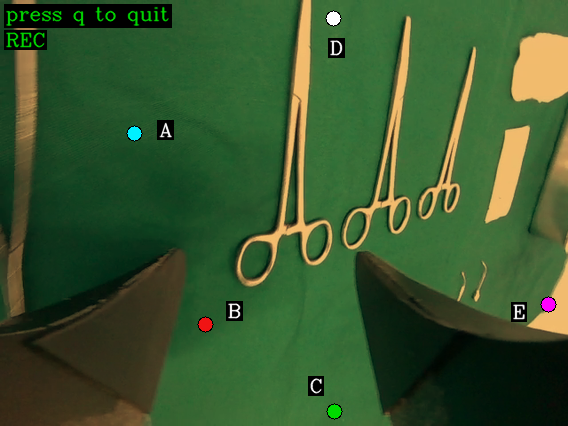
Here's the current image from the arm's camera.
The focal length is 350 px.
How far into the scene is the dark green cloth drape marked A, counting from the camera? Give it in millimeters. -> Around 130 millimetres
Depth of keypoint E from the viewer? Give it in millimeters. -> Around 703 millimetres
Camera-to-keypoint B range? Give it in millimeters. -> Around 181 millimetres
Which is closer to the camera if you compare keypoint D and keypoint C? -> Keypoint D
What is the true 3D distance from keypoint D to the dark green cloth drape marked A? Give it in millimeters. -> Around 109 millimetres
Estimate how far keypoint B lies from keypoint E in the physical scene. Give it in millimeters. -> Around 793 millimetres
